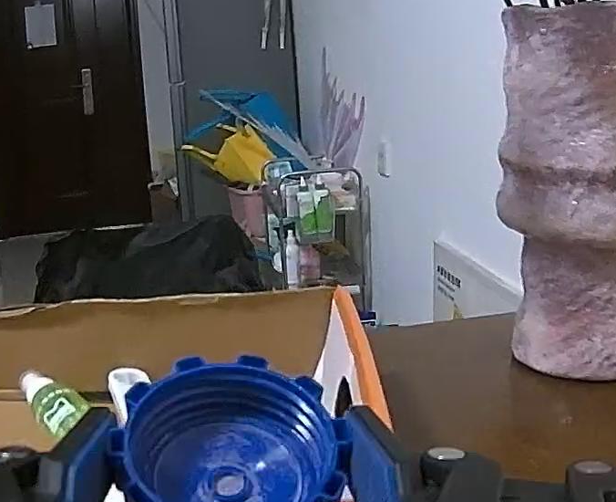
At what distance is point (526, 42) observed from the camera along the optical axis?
0.397 metres

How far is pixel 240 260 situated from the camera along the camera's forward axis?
4.896 ft

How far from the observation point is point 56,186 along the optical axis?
4454mm

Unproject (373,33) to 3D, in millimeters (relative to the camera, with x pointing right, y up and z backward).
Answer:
(184, 587, -1776)

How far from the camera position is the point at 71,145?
441.6 centimetres

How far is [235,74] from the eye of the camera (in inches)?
113.23

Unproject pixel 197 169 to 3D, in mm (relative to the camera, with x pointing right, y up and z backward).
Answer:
(-474, 352, -2894)

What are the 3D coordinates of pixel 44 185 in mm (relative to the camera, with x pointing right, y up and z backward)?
(-1809, 456, -4429)

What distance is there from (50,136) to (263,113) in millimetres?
2464

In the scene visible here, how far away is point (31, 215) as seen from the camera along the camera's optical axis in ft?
14.624

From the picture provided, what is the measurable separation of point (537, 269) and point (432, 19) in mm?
1052

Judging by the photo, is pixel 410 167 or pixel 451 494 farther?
pixel 410 167

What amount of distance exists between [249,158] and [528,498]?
8.087 ft

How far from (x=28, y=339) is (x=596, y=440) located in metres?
0.358

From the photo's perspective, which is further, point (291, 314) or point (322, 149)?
point (322, 149)

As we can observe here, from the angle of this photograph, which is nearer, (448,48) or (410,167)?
(448,48)

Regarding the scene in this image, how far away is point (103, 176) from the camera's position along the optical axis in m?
4.510

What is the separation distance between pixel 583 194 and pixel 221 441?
315mm

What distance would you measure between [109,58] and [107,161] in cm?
70.7

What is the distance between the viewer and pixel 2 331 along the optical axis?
1.369 ft

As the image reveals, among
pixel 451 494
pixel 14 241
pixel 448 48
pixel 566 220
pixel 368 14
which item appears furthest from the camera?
pixel 14 241

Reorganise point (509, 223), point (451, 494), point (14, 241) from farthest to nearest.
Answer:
point (14, 241)
point (509, 223)
point (451, 494)

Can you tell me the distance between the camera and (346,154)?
7.124 feet
